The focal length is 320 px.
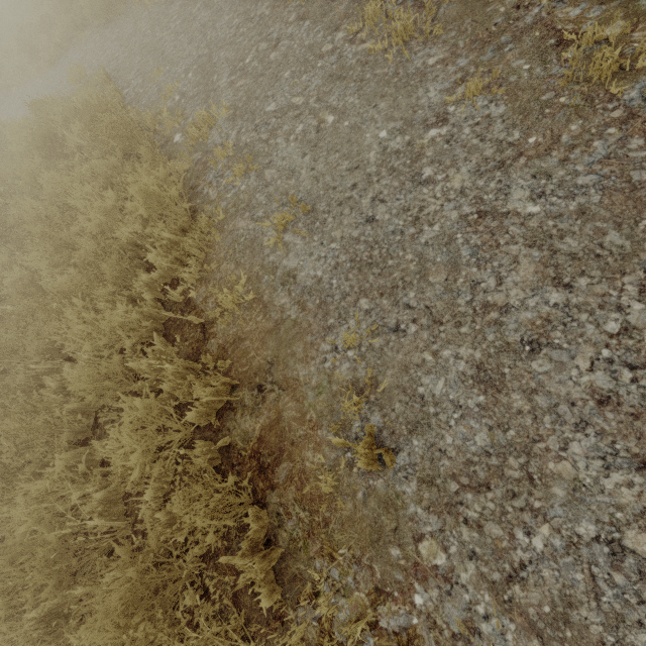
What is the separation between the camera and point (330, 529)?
2.10 metres

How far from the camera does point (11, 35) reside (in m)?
14.0

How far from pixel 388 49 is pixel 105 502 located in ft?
16.4

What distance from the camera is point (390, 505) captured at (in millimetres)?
1982

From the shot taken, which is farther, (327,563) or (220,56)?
(220,56)

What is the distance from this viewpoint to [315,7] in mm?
4227

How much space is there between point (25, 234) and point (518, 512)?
7.39 meters

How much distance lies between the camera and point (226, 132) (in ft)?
14.0

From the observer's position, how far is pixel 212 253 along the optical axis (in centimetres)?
359

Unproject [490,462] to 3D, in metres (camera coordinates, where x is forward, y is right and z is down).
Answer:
(1.82, 0.94, 0.79)

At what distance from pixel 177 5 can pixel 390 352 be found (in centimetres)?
902

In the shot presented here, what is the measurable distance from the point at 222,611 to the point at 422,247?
2.96 meters

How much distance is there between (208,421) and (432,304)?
81.3 inches

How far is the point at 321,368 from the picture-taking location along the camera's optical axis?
2.50 m

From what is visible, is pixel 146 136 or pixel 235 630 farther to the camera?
pixel 146 136

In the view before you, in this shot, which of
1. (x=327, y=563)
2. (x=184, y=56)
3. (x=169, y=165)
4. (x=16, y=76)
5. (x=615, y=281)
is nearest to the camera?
(x=615, y=281)

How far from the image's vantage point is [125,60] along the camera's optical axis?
7285 millimetres

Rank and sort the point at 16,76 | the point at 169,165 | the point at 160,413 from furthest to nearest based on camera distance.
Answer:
the point at 16,76 > the point at 169,165 > the point at 160,413

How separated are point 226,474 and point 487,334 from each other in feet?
7.25

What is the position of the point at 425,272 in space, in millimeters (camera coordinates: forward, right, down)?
(2357, 748, -372)

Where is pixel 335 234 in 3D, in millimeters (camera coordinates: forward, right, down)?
(2857, 112, -781)

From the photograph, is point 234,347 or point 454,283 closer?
point 454,283

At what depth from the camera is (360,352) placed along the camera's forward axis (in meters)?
2.39
